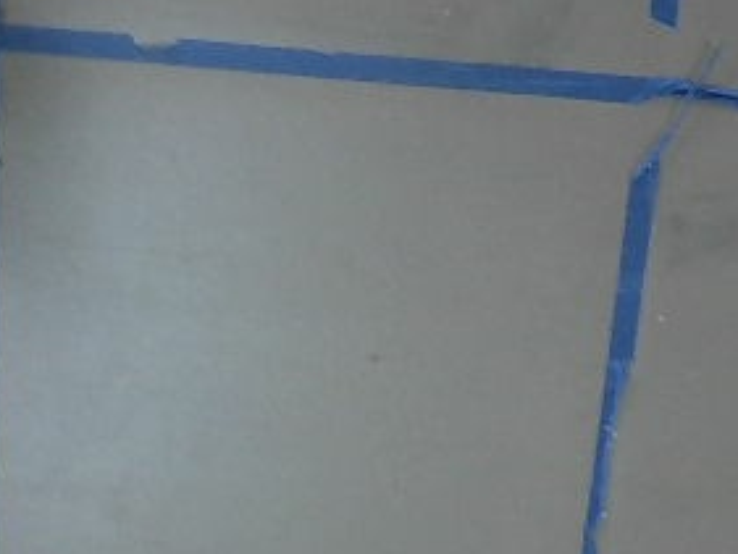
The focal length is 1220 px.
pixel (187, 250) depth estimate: 456 millimeters
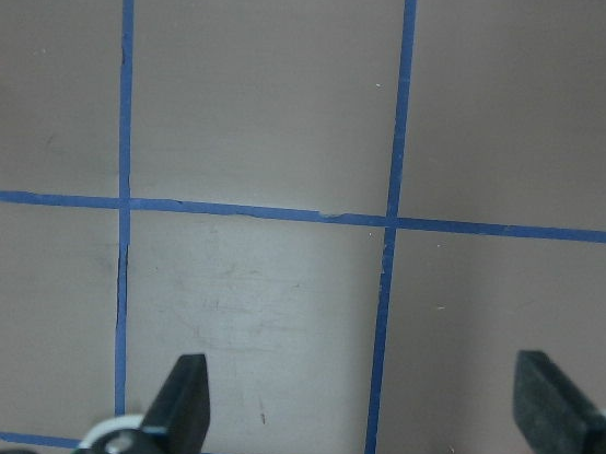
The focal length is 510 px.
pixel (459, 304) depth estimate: 443 millimeters
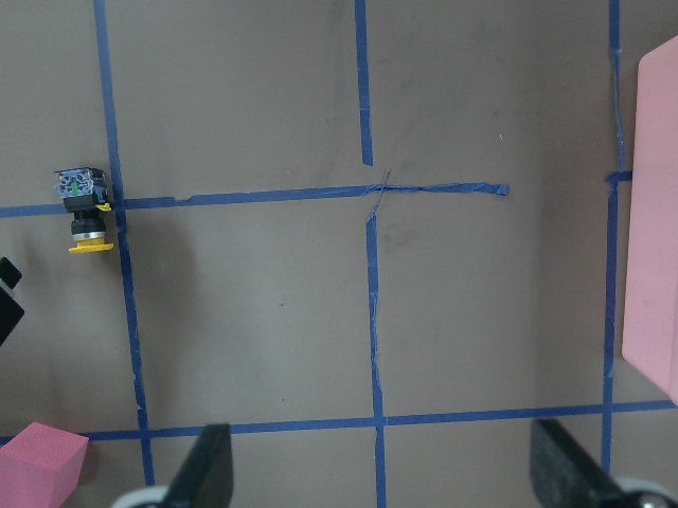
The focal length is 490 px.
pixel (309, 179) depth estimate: 467 millimeters
